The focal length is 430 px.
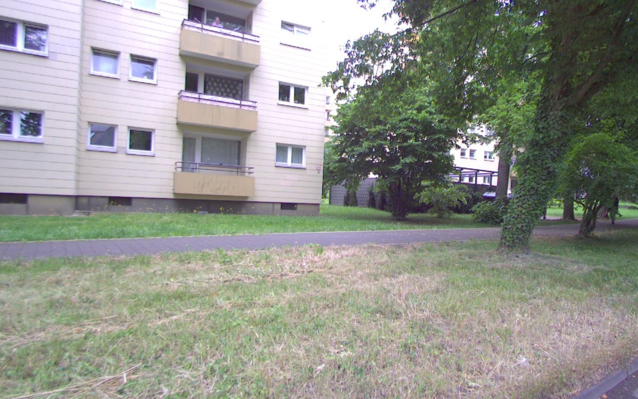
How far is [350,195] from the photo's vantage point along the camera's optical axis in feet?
90.8

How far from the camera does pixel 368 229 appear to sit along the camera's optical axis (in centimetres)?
1330

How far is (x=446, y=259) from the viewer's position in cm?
758

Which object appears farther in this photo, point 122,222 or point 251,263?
point 122,222

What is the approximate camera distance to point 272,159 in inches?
751

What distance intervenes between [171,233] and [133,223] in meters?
2.31

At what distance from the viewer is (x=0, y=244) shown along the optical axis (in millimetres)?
8300

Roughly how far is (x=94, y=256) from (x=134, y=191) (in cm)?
1064

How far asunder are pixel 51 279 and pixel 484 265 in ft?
20.4

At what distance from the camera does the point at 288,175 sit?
63.7 feet

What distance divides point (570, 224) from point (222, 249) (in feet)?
56.6

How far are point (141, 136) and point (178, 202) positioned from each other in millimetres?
3992

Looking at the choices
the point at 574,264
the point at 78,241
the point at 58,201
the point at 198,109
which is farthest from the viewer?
the point at 198,109

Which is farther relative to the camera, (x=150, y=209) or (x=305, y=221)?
(x=150, y=209)

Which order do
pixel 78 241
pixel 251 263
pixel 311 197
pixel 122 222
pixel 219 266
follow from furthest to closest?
pixel 311 197
pixel 122 222
pixel 78 241
pixel 251 263
pixel 219 266

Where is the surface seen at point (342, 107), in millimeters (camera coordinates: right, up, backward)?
(1004, 3764, -18319)

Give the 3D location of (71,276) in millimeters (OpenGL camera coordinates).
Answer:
(-3012, -899, -5505)

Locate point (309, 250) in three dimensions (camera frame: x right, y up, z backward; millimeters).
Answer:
(-164, -929, -8207)

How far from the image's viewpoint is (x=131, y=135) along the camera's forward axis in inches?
757

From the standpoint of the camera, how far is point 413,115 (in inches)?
652

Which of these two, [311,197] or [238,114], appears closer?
[238,114]

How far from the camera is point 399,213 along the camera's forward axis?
19381 millimetres

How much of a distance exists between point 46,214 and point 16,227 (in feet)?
12.9
